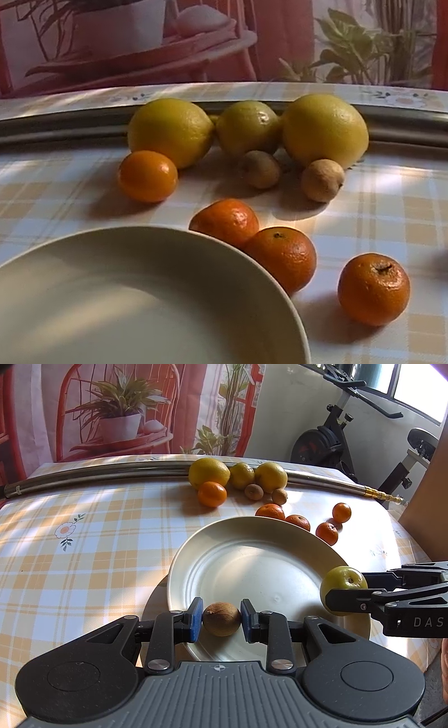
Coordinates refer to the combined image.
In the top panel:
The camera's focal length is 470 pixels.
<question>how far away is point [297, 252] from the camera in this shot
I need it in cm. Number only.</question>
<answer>23.4</answer>
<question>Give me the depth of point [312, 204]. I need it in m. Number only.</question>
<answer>0.308</answer>
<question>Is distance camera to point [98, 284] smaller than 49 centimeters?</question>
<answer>yes</answer>
